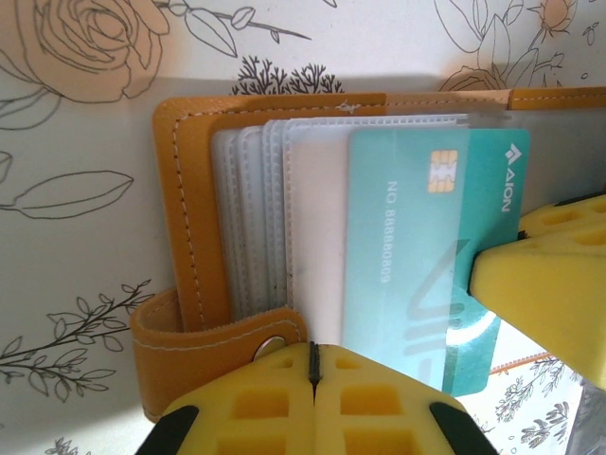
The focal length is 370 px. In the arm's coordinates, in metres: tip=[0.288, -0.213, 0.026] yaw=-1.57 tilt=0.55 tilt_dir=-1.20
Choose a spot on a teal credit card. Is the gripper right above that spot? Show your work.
Teal credit card: at (436, 193)
Spot straight below the gripper: (289, 338)
Gap right in the picture ≈ 0.034 m
Gap up in the picture ≈ 0.041 m
Picture right, in the arm's axes = (cos(yaw), sin(yaw)) = (cos(-1.57), sin(-1.57)) = (0.001, -1.000)
Picture up, in the arm's axes = (-sin(yaw), cos(yaw)) = (1.000, 0.001)
Move = gap right × picture right + gap up × picture up = 0.034 × (0.001, -1.000) + 0.041 × (1.000, 0.001) = (0.041, -0.034) m
Target = tip + move = (0.288, -0.213) + (0.041, -0.034) = (0.329, -0.247) m
Distance to move = √(0.041² + (-0.034)²) = 0.053 m
Lined up (within 0.02 m)? 0.053 ≥ 0.02, so no
